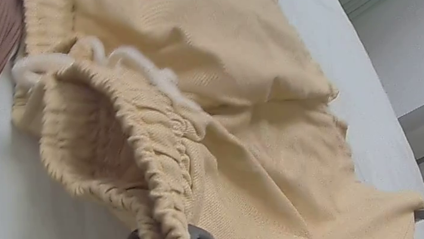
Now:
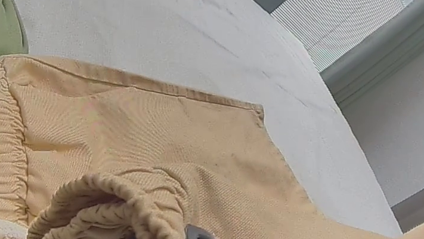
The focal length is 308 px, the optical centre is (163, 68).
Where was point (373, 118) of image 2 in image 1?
[377, 32]
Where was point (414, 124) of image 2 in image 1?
[417, 41]
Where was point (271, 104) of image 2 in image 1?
out of view
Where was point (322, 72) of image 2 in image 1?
out of view
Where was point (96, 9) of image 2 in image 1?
out of view
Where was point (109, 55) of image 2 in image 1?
out of view
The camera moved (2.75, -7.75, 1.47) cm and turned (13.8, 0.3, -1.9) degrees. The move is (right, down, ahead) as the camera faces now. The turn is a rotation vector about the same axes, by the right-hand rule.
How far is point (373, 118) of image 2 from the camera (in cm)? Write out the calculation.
Same point in image 1: (377, 32)
Lens distortion: too large to triangulate
Estimated depth ≈ 178.3 cm
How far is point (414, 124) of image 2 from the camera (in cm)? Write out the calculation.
Same point in image 1: (417, 41)
Lens distortion: too large to triangulate
Estimated depth ≈ 158.4 cm
